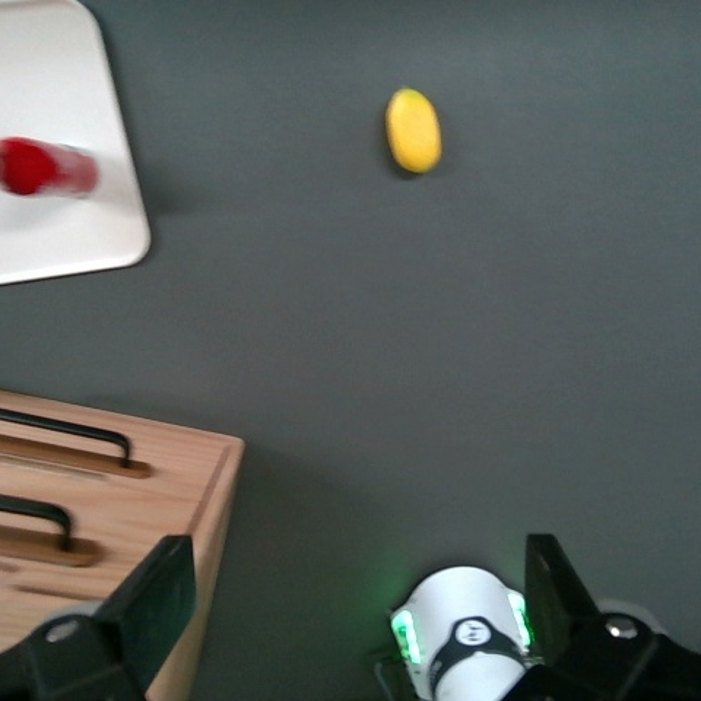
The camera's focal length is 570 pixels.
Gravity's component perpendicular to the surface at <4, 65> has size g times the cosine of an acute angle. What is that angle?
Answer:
Approximately 0°
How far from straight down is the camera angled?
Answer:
Approximately 15°
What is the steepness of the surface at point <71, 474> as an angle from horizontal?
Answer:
Approximately 87°
